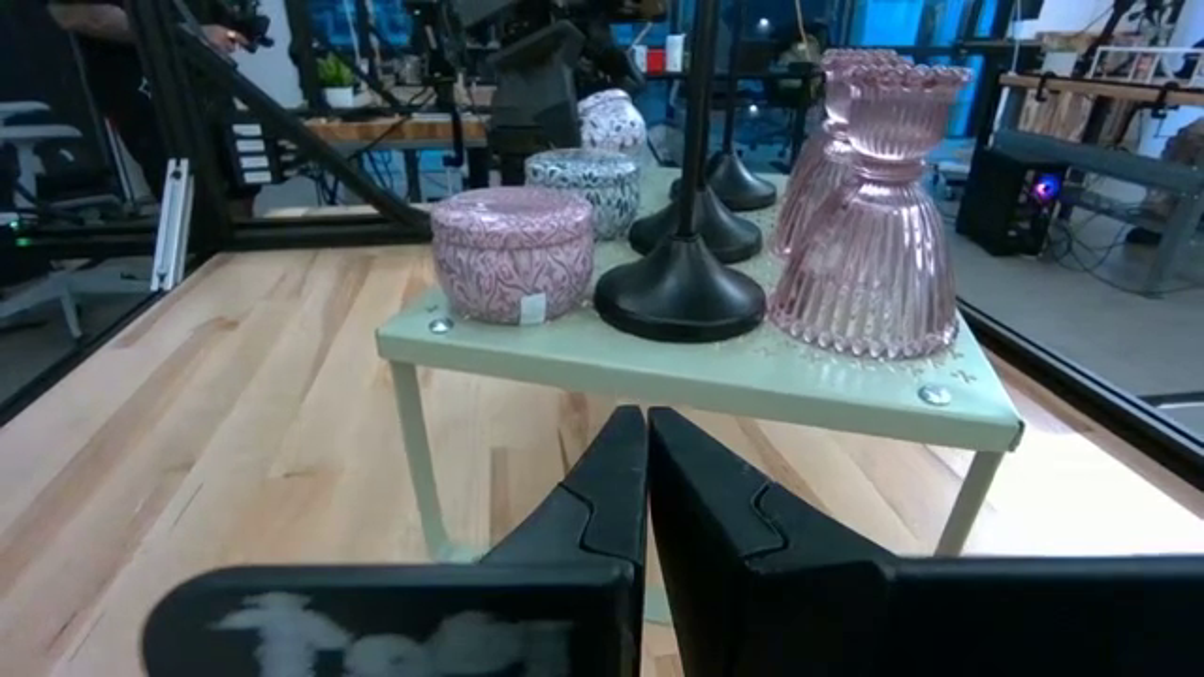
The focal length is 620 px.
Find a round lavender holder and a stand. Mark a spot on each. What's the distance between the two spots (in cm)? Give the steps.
Round lavender holder: pixel (512, 232), depth: about 21.4 cm
Stand: pixel (670, 298), depth: about 22.4 cm
Gap in the image plane: about 6.0 cm
Depth gap = 22.4 - 21.4 = 1.0 cm
Total distance = sqrt(gap in the image plane^2 + depth gap^2) = sqrt(6.0^2 + 1.0^2) = 6.1 cm
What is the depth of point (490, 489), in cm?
35.4
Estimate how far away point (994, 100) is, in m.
3.551
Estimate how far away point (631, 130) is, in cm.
37.6
